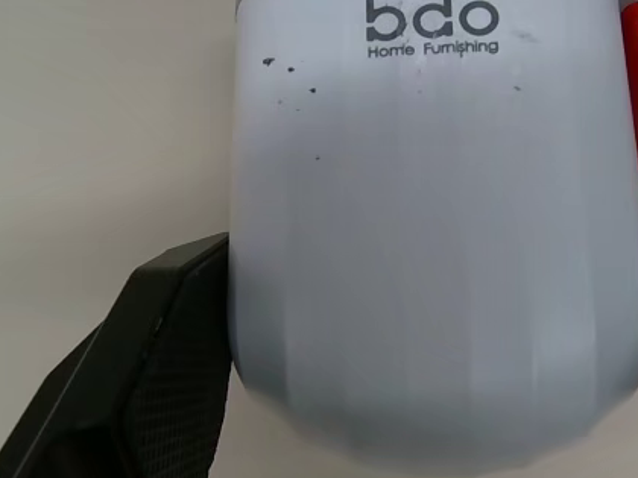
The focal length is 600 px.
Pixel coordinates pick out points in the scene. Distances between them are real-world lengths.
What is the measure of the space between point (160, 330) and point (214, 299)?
0.018 metres

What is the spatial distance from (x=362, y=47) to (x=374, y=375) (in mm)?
46

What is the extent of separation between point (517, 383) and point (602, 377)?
12 millimetres

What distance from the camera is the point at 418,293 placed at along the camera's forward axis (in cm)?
7.6

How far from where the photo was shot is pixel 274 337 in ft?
0.266

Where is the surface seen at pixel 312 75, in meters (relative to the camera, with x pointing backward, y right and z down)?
(-0.087, -0.001, -0.024)

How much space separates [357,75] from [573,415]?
0.177 ft

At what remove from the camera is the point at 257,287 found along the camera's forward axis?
0.084 m

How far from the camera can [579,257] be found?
0.248 ft

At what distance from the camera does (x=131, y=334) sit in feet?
0.224

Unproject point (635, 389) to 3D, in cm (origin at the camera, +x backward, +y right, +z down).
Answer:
(-7.7, 4.3, 2.0)

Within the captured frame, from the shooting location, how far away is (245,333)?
0.084 meters

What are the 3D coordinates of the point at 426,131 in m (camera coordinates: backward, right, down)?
(-0.082, 0.015, -0.015)

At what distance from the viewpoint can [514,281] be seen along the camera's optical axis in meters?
0.075

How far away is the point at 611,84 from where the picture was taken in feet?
0.273

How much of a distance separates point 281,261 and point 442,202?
2.3 centimetres

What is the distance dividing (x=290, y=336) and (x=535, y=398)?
3.2 centimetres

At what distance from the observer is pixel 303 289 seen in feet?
0.264
